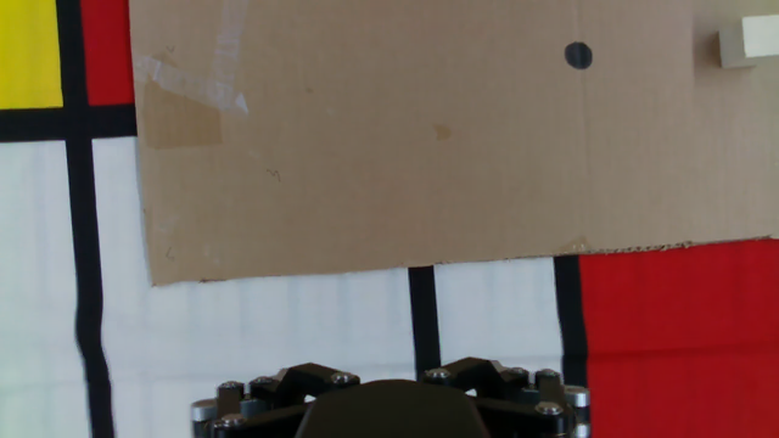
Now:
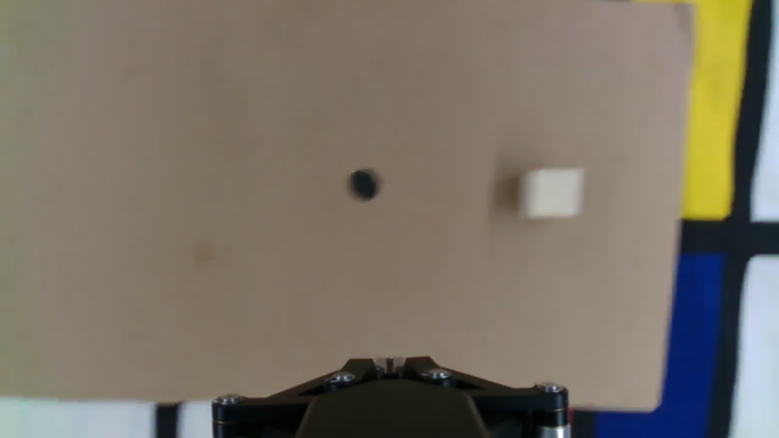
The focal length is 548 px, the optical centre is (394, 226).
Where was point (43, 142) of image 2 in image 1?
[295, 48]
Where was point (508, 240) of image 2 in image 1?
[712, 92]
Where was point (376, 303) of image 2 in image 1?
[599, 162]
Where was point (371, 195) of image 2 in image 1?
[585, 65]
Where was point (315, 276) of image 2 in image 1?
[542, 143]
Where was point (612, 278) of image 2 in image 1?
out of view
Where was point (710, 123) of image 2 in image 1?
out of view
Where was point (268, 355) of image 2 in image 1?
[506, 219]
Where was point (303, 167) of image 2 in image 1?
[523, 45]
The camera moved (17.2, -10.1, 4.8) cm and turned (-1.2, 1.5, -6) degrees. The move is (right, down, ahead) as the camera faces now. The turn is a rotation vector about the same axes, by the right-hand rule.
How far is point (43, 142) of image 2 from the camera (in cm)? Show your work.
Match in image 1: (295, 48)
Lens distortion: small
Without the rotation = (295, 48) rotated by (1.2, -1.5, 6) degrees = (299, 24)
Shift in x = 299 - 43 = 256 px
Pixels from centre = 299 - 394 = -95 px
Depth = (focal length × move right - pixels from centre × move ahead) / shift = (548 × 17.2 - (-95) × 4.8) / 256 = (9425.6 - (-456)) / 256 = 9881.6 / 256 = 38.6 cm
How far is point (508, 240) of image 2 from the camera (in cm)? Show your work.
Match in image 1: (712, 92)
Lens distortion: small
Without the rotation = (712, 92) rotated by (1.2, -1.5, 6) degrees = (707, 115)
Shift in x = 707 - 508 = 199 px
Pixels from centre = 707 - 394 = 313 px
Depth = (focal length × move right - pixels from centre × move ahead) / shift = (548 × 17.2 - 313 × 4.8) / 199 = (9425.6 - 1502.4) / 199 = 7923.2 / 199 = 39.8 cm
